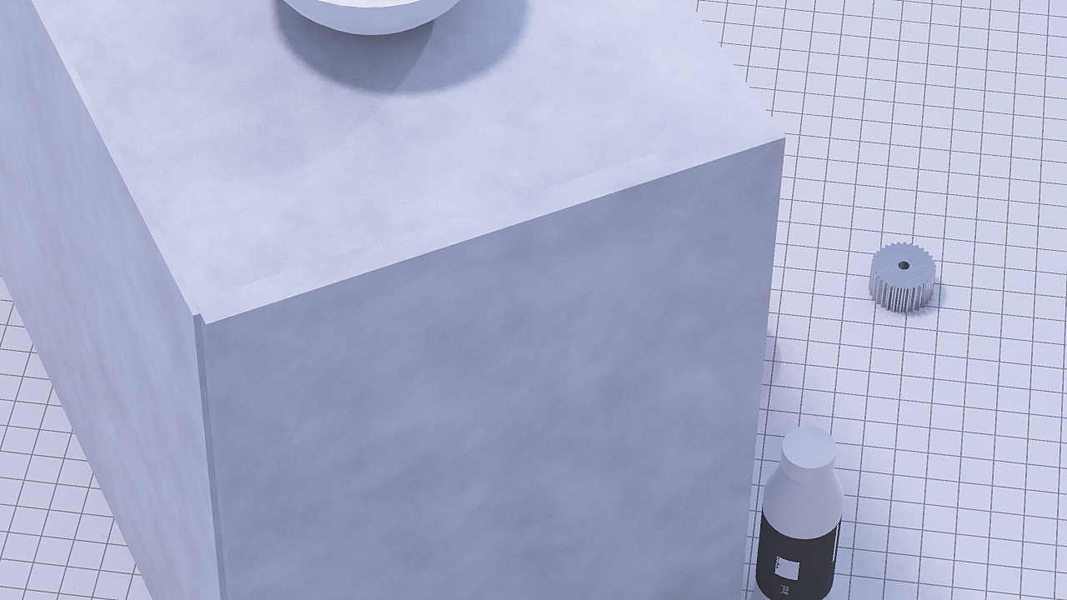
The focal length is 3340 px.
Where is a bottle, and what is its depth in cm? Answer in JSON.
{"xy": [800, 520], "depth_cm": 185.2}
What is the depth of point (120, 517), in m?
1.944
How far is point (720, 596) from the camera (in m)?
1.905
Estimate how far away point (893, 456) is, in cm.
200.5
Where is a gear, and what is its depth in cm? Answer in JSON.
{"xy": [902, 277], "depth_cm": 207.1}
